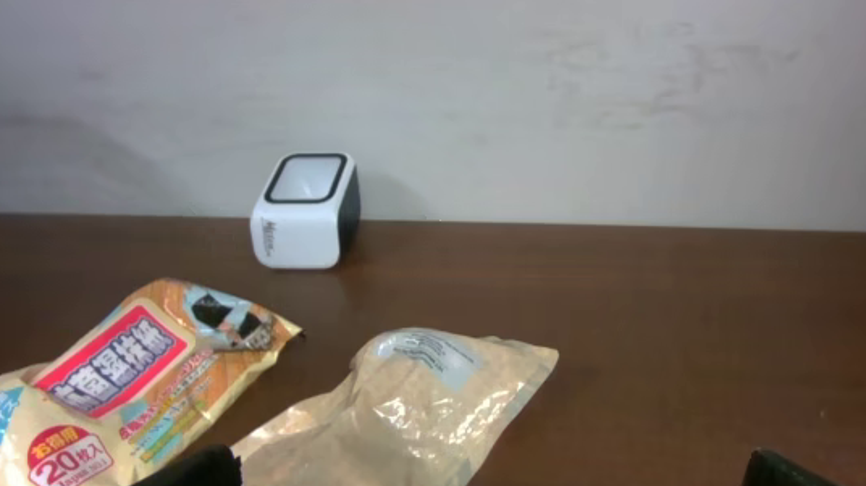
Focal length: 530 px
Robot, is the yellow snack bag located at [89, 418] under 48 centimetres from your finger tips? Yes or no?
Yes
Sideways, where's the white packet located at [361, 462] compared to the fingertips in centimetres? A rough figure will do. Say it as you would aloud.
Seven centimetres left
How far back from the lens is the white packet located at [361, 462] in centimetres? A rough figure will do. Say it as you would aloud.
Twenty-nine centimetres
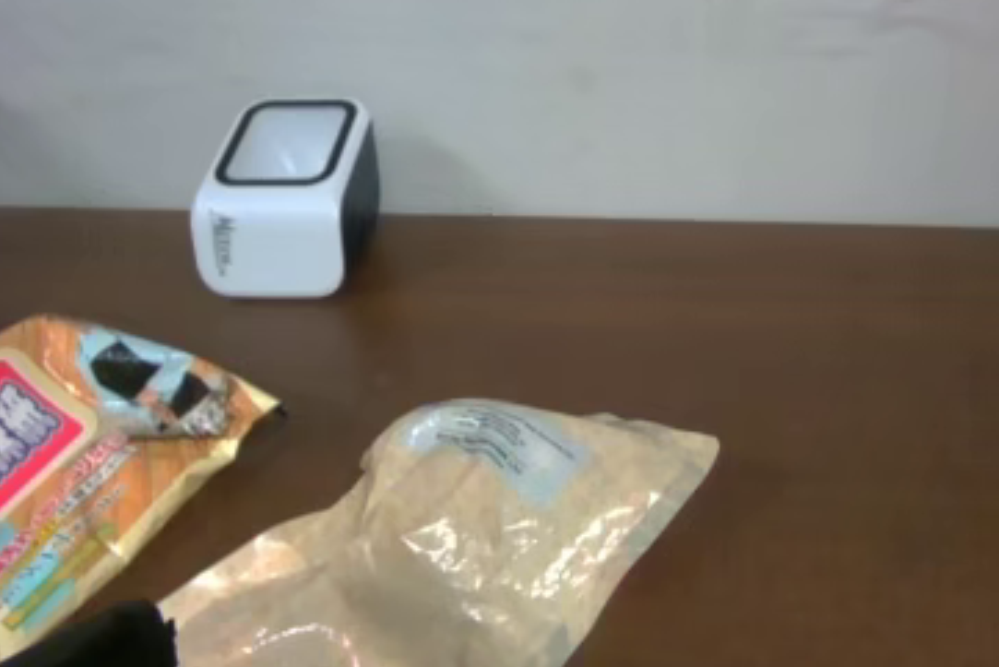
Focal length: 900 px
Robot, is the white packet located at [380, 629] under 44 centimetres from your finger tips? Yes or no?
Yes
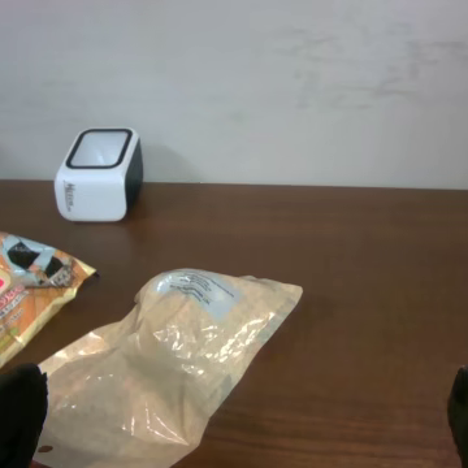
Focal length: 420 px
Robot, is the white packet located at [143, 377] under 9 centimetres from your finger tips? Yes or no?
No
